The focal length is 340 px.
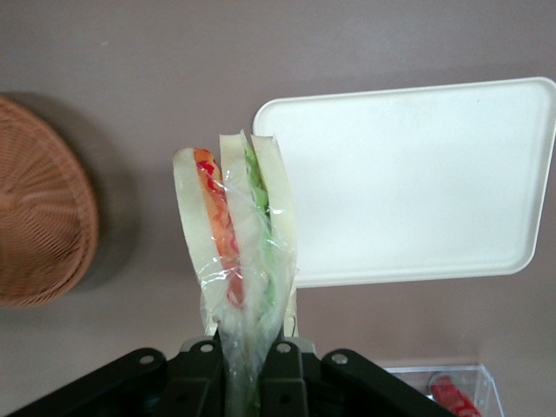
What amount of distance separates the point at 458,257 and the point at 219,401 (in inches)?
18.55

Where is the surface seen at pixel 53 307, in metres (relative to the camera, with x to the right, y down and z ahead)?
(-0.364, 0.152, 0.537)

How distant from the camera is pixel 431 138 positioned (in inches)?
17.07

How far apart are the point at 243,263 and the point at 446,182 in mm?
399

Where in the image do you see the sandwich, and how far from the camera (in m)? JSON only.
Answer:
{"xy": [236, 239], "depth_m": 0.141}

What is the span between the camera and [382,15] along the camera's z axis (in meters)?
0.392

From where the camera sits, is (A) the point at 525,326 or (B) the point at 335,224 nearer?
(B) the point at 335,224

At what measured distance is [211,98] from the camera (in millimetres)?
428

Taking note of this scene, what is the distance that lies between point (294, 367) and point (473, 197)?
44.3cm

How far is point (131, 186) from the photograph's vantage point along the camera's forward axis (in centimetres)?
46.7

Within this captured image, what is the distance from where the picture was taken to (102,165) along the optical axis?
0.458 metres

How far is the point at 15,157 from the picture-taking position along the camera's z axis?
446 mm

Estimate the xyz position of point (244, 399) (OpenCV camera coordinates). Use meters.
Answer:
(-0.012, 0.064, 0.115)

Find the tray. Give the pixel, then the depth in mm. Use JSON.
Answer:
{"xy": [417, 178], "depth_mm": 451}

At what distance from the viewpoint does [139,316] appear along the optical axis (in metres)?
0.538

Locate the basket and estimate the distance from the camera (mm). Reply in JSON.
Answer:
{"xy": [39, 209], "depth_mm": 466}

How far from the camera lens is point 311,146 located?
1.444 feet

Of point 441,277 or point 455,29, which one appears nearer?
point 455,29

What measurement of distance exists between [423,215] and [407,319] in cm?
17.3
